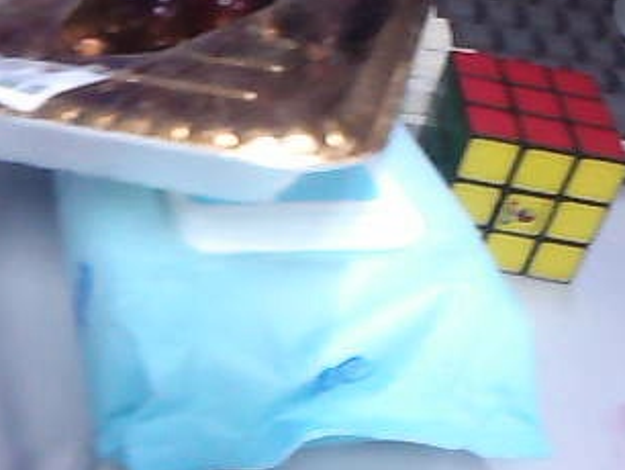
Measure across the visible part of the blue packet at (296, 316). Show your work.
True span ≈ 11.8 cm
Edges: (83, 344), (512, 289)
Apparent span = sqrt((512 - 83)^2 + (344 - 289)^2) = 433 px
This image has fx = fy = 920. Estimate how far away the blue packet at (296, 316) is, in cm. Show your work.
Distance from the camera = focal length * true span / apparent span = 920 * 11.8 / 433 = 25.1 cm
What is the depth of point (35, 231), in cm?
30.9
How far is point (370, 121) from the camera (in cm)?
20.4
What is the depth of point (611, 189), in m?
0.315
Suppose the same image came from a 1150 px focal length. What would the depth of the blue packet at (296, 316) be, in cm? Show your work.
Distance from the camera = focal length * true span / apparent span = 1150 * 11.8 / 433 = 31.3 cm
